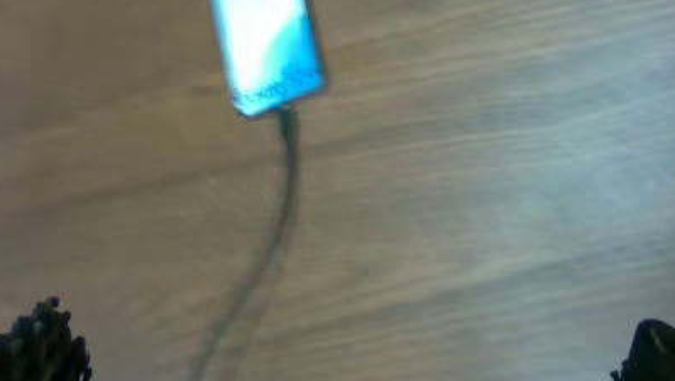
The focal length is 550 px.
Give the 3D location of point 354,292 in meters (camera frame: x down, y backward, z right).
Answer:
(0.067, -0.372, 0.012)

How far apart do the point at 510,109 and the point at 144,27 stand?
1.067ft

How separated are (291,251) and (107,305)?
20.2 cm

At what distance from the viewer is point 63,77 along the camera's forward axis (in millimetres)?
529

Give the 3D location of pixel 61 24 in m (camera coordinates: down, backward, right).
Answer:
(-0.161, -0.531, -0.267)

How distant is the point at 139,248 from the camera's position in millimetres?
476

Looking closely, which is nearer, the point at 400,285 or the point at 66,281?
the point at 400,285

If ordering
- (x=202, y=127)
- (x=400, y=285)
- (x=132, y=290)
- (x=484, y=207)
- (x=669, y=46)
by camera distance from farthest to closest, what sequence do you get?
1. (x=132, y=290)
2. (x=202, y=127)
3. (x=400, y=285)
4. (x=484, y=207)
5. (x=669, y=46)

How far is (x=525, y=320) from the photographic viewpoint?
317 millimetres

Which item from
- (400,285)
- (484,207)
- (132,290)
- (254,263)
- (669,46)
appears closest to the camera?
(669,46)

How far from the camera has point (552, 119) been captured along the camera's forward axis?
0.307 meters

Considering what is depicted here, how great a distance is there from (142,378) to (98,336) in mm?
62

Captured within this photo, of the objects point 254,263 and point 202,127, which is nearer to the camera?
point 254,263

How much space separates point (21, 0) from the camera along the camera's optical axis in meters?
0.566

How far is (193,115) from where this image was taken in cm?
44.5

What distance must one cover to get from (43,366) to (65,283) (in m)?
0.491

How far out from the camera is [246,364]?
41.9cm

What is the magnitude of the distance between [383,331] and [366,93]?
0.511 feet

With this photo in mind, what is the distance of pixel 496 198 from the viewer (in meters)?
0.324

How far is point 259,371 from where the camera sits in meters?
0.412

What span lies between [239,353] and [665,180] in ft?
1.013

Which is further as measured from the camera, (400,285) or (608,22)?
(400,285)

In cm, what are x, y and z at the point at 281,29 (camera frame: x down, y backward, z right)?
(-11.6, -38.9, -4.0)
